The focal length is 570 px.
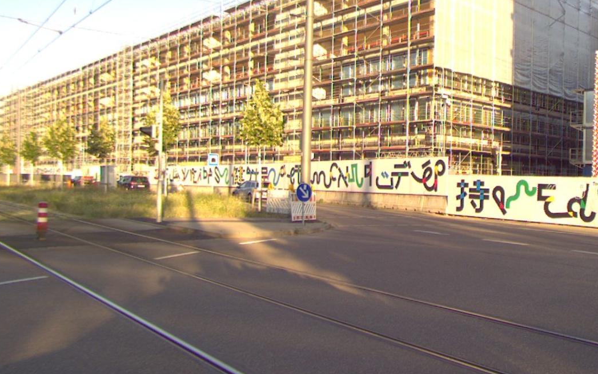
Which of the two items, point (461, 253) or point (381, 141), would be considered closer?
point (461, 253)

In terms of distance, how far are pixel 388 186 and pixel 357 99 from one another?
658 inches

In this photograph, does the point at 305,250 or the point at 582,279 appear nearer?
the point at 582,279

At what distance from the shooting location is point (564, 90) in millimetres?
52860

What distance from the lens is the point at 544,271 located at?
927cm

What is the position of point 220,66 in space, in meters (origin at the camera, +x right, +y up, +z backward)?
(-9.94, 15.08, -75.49)

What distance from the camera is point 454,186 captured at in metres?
28.7

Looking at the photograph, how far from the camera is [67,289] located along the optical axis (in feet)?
25.6

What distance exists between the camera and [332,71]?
57226 mm

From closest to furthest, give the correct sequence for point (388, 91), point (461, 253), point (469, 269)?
1. point (469, 269)
2. point (461, 253)
3. point (388, 91)

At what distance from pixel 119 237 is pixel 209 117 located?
5620 cm

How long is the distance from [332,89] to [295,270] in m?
50.8

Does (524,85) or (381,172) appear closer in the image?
(381,172)

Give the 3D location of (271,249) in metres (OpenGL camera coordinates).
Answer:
(-0.53, -1.23, -11.82)

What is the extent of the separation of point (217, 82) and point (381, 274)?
205 feet

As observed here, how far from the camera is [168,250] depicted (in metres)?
11.7

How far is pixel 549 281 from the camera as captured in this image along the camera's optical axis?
8.25m

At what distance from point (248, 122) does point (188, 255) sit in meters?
15.5

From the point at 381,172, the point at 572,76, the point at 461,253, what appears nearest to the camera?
the point at 461,253

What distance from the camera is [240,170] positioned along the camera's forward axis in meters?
52.9

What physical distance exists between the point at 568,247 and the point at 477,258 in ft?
12.6

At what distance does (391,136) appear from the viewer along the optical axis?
47299mm

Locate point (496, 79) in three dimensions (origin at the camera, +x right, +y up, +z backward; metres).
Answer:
(17.10, 9.01, -47.37)
